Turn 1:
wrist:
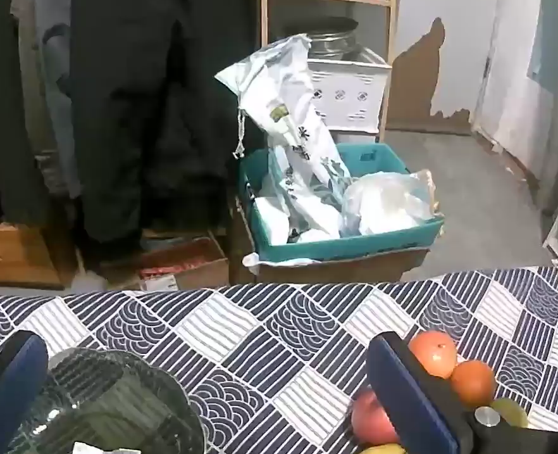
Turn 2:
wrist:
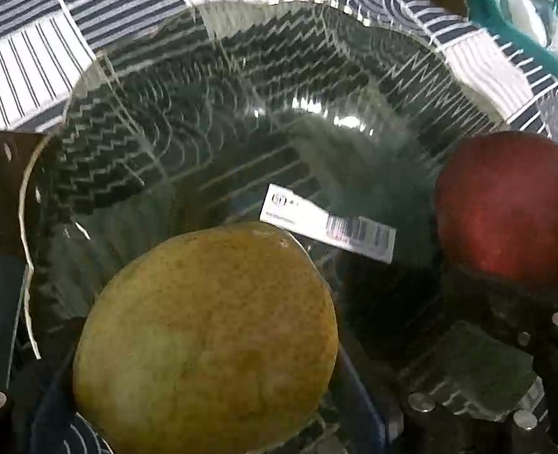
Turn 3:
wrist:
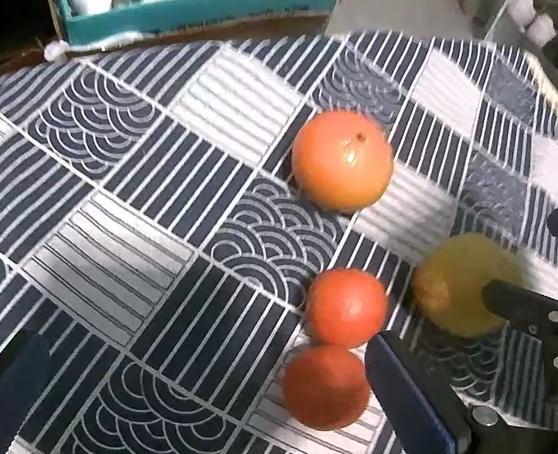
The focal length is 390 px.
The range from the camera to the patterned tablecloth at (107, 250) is 8.0 inches.
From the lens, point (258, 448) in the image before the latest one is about 3.1 inches away.
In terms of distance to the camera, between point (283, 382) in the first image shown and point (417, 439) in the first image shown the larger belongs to point (283, 382) in the first image shown.
